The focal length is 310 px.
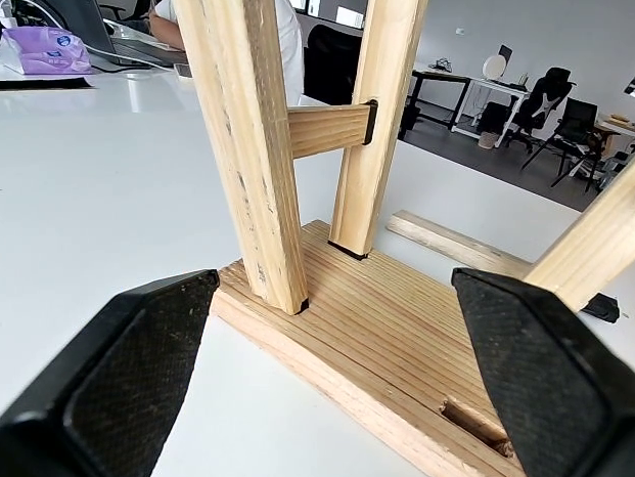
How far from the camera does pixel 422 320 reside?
0.224 metres

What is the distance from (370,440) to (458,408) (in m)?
0.053

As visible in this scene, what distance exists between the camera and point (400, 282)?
0.855 ft

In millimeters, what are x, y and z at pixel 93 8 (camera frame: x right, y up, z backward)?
(-482, 494, -701)

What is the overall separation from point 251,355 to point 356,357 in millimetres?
70

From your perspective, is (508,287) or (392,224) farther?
(392,224)

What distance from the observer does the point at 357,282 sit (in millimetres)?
249

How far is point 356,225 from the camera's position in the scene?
26.4cm

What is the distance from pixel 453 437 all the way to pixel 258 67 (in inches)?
7.67

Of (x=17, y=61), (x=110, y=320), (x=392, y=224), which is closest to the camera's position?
(x=110, y=320)

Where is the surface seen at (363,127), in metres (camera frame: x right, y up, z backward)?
(0.032, 0.077, -0.220)

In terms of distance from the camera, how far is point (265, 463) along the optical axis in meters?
0.148

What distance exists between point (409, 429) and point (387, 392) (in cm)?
2.0

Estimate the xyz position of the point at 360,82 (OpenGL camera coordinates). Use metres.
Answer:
(0.030, 0.109, -0.223)

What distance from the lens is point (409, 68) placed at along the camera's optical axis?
213mm

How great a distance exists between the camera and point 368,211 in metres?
0.254

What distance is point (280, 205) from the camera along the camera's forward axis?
6.29 inches

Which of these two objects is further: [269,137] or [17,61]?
[17,61]

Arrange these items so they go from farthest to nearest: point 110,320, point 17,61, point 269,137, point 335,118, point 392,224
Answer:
point 17,61 > point 392,224 > point 335,118 > point 269,137 > point 110,320

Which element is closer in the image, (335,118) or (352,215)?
(335,118)

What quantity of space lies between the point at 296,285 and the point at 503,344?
135 mm

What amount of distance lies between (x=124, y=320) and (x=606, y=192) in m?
0.248

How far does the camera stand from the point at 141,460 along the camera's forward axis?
0.060 metres
